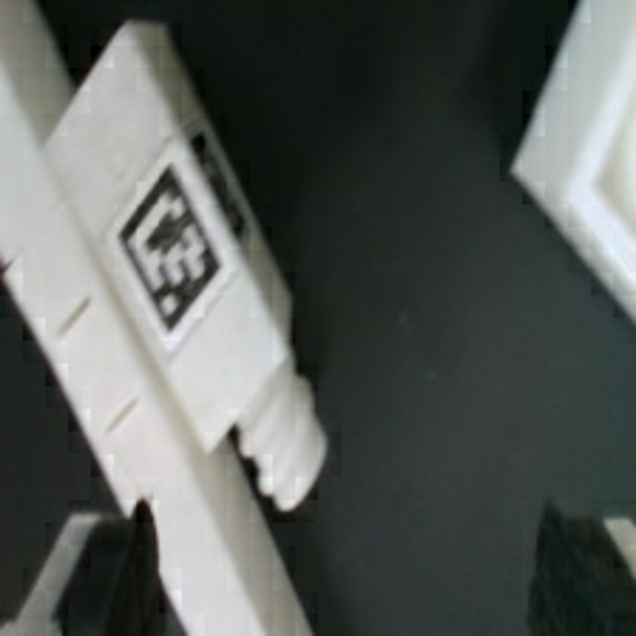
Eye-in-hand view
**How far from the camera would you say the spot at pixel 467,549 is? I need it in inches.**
approximately 6.7in

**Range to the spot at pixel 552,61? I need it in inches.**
approximately 5.6in

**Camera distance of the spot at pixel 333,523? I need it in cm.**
approximately 16.8cm

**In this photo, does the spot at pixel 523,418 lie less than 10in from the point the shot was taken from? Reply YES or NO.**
YES

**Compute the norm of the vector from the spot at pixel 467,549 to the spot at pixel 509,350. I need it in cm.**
approximately 4.6cm

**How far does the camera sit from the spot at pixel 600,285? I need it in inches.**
approximately 6.1in

